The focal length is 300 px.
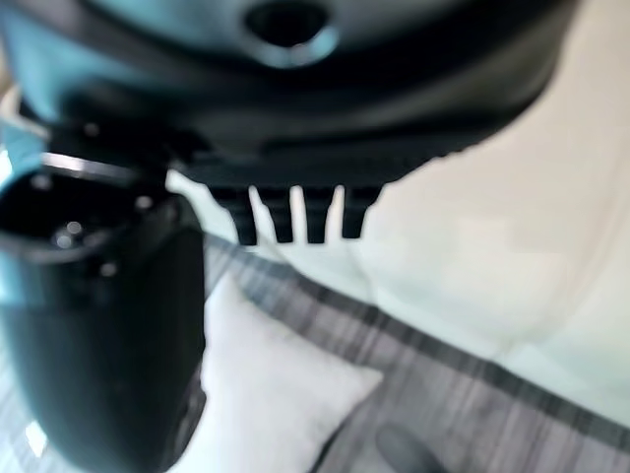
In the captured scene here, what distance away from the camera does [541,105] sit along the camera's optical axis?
0.705 ft

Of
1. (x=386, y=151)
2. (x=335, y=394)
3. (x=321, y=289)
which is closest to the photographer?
(x=386, y=151)

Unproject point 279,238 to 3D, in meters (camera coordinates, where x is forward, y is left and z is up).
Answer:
(0.136, 0.016, 0.003)

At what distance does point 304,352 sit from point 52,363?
0.492 meters

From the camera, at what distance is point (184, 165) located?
0.065 meters

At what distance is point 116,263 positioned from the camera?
0.060 meters

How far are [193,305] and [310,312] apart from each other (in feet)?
1.949

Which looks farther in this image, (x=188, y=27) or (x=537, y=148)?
(x=537, y=148)

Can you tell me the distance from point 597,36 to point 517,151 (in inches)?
4.16

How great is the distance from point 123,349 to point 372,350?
0.568 m

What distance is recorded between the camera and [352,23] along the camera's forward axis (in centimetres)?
4.1

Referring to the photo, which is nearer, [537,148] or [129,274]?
[129,274]

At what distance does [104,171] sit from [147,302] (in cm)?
2.9

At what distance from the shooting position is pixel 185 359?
87 millimetres

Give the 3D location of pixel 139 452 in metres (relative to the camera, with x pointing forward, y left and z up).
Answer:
(0.083, 0.049, -0.058)

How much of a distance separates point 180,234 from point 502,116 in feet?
0.246

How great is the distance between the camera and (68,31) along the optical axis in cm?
4.0

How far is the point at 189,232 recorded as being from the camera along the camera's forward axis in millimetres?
78

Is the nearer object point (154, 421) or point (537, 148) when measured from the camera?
point (154, 421)

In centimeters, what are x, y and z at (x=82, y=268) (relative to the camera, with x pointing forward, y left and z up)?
(5.8, 4.5, -0.4)

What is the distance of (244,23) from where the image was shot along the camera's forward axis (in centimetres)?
4.0

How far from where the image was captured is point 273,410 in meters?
0.487

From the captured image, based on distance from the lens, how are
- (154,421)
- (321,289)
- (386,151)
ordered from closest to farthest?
(386,151), (154,421), (321,289)
